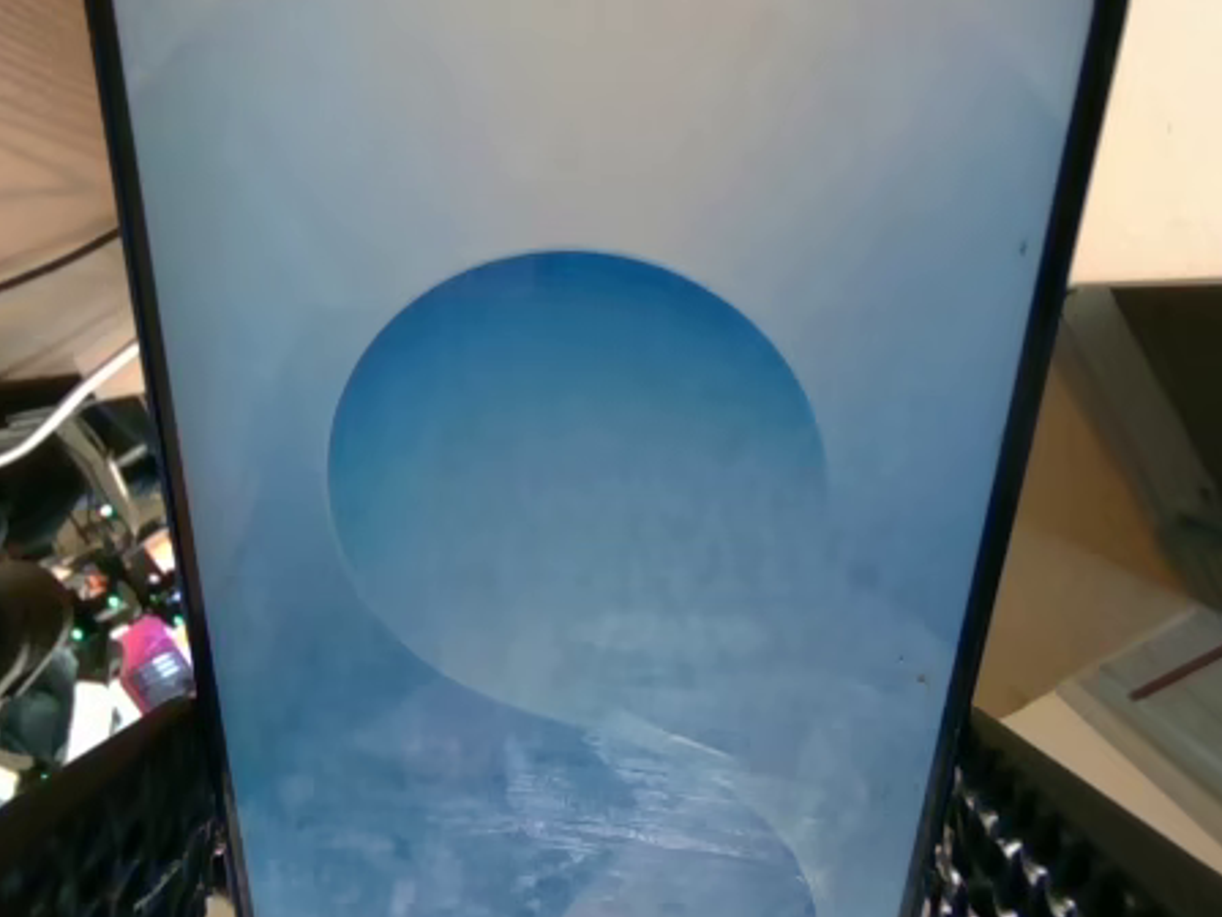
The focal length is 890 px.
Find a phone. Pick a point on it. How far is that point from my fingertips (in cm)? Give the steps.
Where the fingertips would meet: at (572, 749), depth ≈ 9.5 cm
Phone: at (604, 214), depth ≈ 6.7 cm
Ahead = object depth − fingertip depth = 6.7 − 9.5 = -2.8 cm
Right of the fingertips ≈ 0.3 cm
Down from the fingertips ≈ -5.0 cm
Straight-line distance = √(ahead² + right² + down²) = √((-2.8)² + 0.3² + (-5.0)²) = 5.7 cm
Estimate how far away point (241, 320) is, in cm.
7.1
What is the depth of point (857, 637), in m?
0.081
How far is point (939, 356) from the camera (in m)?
0.071
